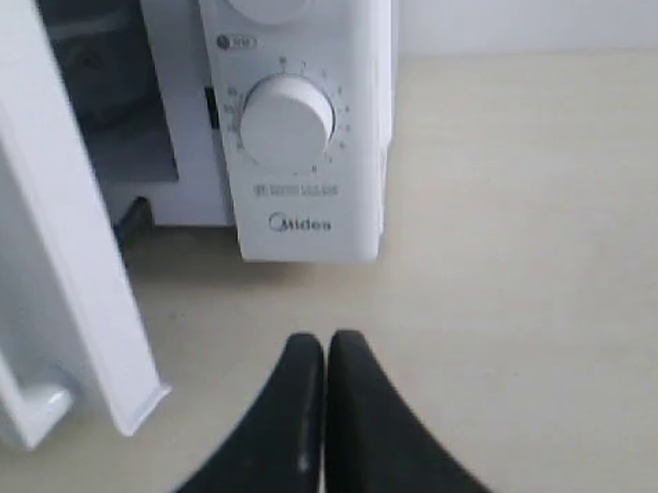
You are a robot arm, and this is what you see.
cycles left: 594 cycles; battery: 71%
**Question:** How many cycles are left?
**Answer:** There are 594 cycles left.

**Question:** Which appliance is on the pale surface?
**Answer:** Microwave

**Question:** Tell me whether the surface at 548,290 is closer to the camera than the surface at 234,44.
**Answer:** No

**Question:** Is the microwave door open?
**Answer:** Yes, the door is open.

**Question:** How far does the camera sit from the table at 579,243? Tell me briefly.
**Answer:** Its depth is about 426 mm.

**Question:** How much farther off is the surface at 180,345 than the surface at 147,372? Tell me briefly.
**Answer:** 93 mm farther.

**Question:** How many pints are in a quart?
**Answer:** There are 2 pints in a quart.

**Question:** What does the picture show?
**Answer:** A white microwave with its door open sits on a pale surface, with the dark tips of a gripper in the foreground.

